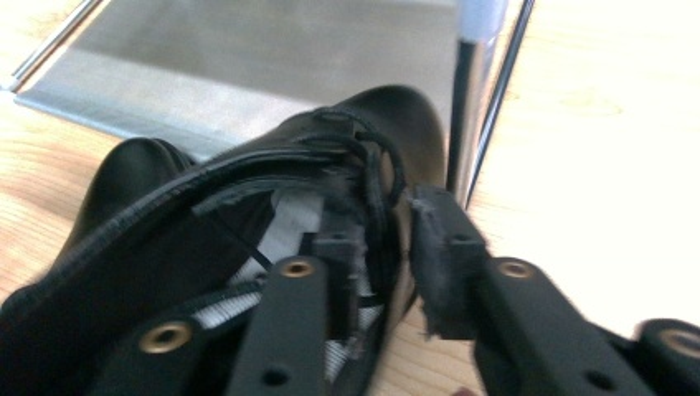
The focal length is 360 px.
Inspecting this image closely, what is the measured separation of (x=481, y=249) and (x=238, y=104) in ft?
0.928

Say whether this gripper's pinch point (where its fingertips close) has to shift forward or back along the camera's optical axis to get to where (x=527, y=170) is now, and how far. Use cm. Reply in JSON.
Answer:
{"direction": "forward", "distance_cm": 12.9}

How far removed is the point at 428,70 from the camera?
0.290m

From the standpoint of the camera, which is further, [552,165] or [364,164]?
[552,165]

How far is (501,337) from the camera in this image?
6.2cm

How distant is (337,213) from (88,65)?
16.56 inches

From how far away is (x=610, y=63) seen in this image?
0.265 m

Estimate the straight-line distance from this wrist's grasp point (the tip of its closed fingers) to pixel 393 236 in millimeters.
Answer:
9

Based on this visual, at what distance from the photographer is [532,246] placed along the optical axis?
220 mm

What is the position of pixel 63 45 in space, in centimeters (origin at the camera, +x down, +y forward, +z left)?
(-17.2, 40.2, 32.2)

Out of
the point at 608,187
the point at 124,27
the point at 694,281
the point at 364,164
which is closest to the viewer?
the point at 364,164

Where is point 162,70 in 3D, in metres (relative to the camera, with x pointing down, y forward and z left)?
(-0.126, 0.352, 0.184)

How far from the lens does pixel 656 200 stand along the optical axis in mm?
218

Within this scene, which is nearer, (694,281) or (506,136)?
(694,281)

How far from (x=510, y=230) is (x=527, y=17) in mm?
184

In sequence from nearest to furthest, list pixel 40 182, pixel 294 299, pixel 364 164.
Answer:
pixel 294 299 → pixel 364 164 → pixel 40 182

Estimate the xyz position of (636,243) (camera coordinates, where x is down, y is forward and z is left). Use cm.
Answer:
(2.7, 21.0, -16.9)

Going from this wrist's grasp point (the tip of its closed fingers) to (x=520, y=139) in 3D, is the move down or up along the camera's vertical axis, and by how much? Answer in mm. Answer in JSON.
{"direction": "up", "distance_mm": 48}

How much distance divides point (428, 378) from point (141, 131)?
1.007 feet

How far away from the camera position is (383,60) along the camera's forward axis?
0.304m

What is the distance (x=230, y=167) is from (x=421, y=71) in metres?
0.233

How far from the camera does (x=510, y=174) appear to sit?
242mm

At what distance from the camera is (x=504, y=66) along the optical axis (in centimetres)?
27.6

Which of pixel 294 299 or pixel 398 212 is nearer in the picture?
pixel 294 299

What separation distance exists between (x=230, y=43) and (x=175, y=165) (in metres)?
0.161

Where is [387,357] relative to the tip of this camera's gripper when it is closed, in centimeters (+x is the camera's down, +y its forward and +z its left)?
(8.6, 9.5, -1.3)

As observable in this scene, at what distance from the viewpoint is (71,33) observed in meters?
0.408
